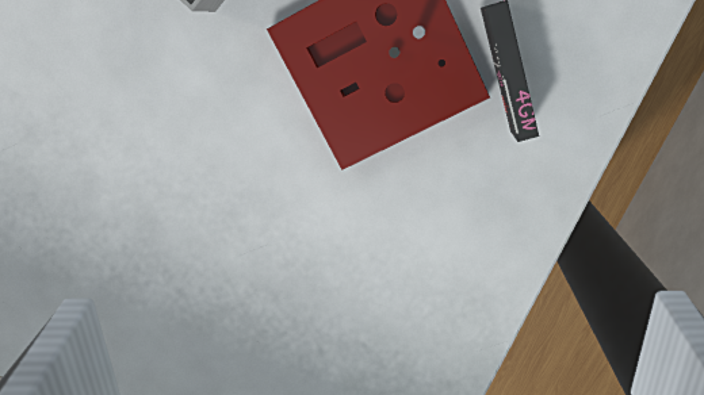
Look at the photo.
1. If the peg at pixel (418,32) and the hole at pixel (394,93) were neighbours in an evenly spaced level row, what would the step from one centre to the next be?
about 3.8 cm
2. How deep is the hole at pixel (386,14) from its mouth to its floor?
about 0.6 cm
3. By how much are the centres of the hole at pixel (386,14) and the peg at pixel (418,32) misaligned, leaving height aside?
about 2.2 cm
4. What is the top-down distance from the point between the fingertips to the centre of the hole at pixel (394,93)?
about 2.3 cm
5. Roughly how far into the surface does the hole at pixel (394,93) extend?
about 0.4 cm
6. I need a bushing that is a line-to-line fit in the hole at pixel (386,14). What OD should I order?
about 1.3 cm
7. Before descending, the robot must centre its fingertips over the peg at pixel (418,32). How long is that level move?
about 5.5 cm
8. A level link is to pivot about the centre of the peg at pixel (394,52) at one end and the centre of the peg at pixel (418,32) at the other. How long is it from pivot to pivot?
about 1.9 cm
